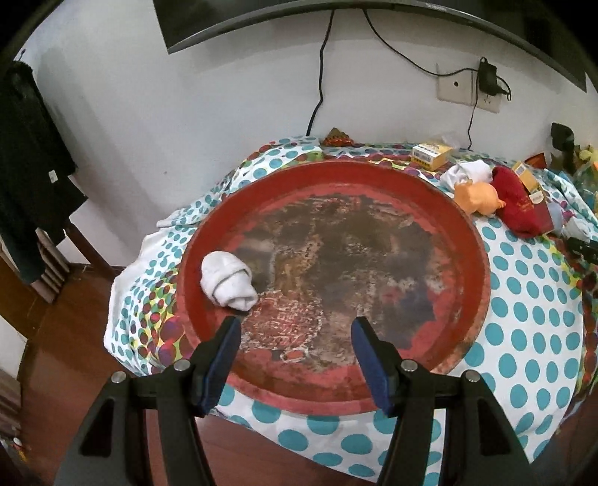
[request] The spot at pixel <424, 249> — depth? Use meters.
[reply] 0.229 m.
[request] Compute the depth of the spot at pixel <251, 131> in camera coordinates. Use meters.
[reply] 0.469 m.
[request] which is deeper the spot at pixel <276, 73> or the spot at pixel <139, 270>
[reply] The spot at pixel <139, 270>.
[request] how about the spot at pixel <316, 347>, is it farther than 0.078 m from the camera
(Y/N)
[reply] Y.
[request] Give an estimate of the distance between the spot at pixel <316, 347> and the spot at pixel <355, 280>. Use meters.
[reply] 0.078 m.
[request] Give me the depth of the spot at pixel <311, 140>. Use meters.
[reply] 0.434 m.
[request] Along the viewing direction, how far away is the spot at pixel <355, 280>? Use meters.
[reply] 0.221 m.
